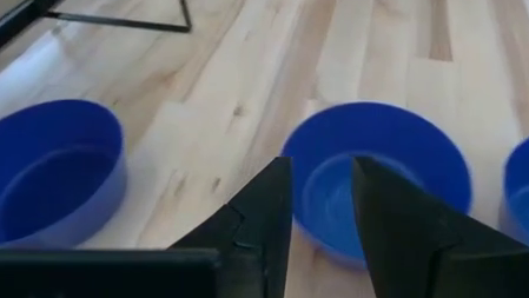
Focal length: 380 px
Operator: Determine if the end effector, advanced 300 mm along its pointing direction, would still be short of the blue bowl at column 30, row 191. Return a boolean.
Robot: false
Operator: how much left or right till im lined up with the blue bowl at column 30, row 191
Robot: It's 212 mm left.
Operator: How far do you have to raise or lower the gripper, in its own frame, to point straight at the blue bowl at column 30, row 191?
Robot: Jog 104 mm down.
